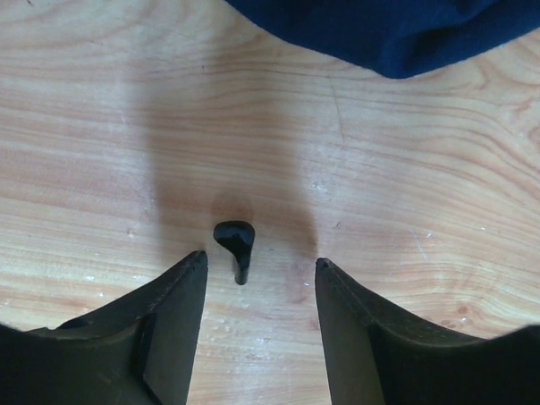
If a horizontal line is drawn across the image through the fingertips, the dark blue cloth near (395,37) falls above it.
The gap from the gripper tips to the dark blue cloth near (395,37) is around 0.10m.
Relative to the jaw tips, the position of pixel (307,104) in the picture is higher.
